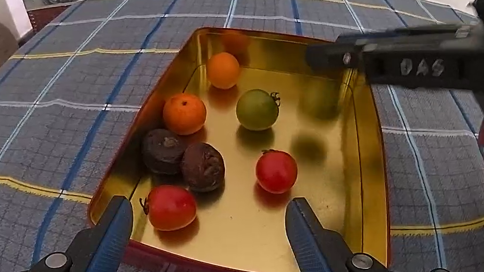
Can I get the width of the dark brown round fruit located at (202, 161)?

Approx. 3.1 cm.

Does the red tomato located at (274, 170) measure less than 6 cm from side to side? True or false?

True.

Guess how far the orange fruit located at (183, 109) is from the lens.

Approx. 24.6 cm.

